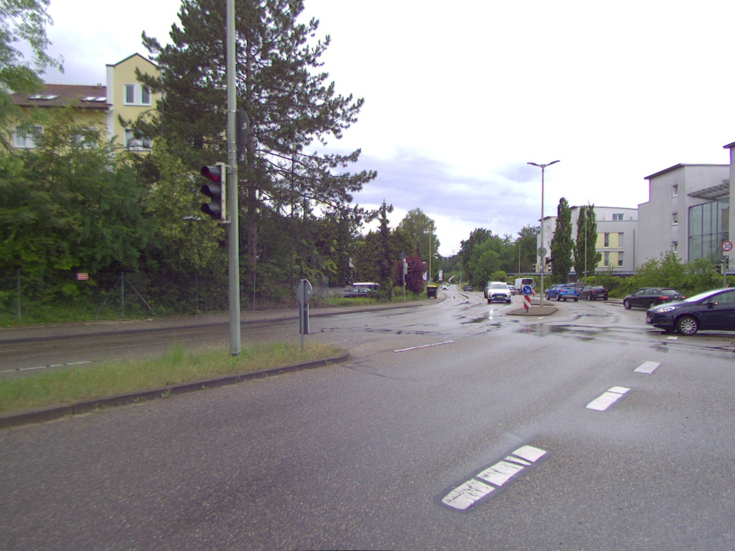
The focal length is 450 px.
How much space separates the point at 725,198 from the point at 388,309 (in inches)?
1280

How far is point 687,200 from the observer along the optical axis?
45.7m

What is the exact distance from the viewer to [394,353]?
9.24 metres

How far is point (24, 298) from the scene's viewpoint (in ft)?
46.3

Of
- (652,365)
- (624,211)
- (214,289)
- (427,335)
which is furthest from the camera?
(624,211)

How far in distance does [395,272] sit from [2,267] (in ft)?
99.0

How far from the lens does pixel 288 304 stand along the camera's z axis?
896 inches

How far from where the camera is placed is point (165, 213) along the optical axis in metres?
16.8

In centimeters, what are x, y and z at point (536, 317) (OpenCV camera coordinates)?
(743, 178, 2022)

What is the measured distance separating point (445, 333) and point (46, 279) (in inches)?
500

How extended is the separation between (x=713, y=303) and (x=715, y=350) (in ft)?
14.3

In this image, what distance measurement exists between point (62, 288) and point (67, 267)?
911mm

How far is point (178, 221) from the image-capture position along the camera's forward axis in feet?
54.5

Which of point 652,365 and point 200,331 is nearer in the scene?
point 652,365

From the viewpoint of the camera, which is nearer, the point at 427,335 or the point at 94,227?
the point at 427,335

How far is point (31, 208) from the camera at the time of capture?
45.0 feet

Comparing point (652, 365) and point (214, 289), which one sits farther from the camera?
point (214, 289)

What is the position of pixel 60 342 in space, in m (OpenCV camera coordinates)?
(-8.44, 1.77, 12.13)

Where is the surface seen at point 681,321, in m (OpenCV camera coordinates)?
(9.64, 1.35, 14.24)

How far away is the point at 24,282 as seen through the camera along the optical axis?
13353 mm

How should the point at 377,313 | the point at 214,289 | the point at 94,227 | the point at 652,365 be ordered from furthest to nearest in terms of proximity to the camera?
the point at 377,313, the point at 214,289, the point at 94,227, the point at 652,365

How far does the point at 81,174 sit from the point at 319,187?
9.12 meters

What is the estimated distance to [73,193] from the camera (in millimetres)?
15338
